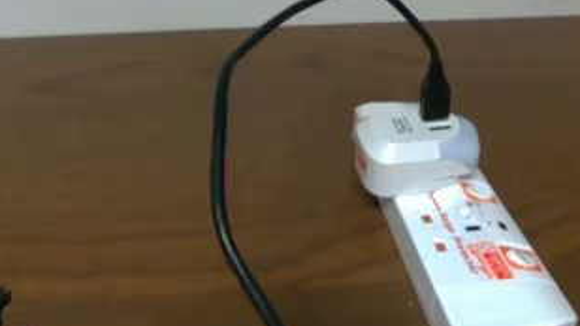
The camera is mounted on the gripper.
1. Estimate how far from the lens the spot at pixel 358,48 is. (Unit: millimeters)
580 mm
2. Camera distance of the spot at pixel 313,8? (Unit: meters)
0.621 m
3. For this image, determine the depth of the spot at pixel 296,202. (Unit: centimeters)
39.1 cm
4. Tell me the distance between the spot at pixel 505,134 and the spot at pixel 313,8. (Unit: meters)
0.253 m
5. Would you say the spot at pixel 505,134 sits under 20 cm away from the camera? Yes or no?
No
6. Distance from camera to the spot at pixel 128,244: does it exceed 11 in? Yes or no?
Yes
